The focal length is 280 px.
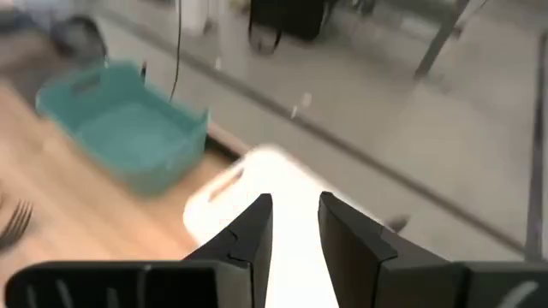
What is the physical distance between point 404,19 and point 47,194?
279.6 centimetres

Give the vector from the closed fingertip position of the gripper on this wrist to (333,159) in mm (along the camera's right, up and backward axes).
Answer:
(344, -10, -1495)

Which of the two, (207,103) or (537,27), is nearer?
(207,103)

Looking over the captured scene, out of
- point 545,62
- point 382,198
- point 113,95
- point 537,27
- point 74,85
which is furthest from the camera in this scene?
point 537,27

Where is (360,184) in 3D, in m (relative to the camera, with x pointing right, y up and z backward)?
(0.480, -0.162, -1.510)

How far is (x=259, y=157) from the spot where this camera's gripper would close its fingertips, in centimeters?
22.9

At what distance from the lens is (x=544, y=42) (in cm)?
327.7

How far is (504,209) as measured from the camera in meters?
1.557

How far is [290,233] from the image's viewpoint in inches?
11.88

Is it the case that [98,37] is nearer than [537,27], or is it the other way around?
[98,37]

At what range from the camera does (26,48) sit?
528mm

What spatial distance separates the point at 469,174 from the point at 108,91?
6.431ft

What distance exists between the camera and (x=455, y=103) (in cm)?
218.4

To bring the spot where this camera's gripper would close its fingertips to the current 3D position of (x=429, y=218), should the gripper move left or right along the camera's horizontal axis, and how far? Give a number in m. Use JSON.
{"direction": "right", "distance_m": 0.808}

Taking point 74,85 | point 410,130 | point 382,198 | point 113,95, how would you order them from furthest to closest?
point 410,130, point 382,198, point 113,95, point 74,85

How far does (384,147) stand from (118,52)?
6.379ft

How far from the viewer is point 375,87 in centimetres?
216.3

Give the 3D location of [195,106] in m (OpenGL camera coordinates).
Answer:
(-0.472, 0.298, -1.715)

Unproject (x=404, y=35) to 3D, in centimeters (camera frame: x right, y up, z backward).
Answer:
(136.7, 122.9, -283.9)

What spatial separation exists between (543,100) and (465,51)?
2.670 feet

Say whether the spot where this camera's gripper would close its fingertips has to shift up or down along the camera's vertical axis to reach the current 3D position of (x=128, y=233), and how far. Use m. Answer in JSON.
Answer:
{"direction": "down", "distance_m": 0.078}

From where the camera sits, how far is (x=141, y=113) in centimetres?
45.8

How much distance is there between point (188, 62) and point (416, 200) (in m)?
1.749

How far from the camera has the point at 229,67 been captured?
2038mm

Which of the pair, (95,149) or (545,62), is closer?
(95,149)

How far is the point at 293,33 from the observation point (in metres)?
2.344

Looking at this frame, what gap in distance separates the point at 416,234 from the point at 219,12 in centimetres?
241.3
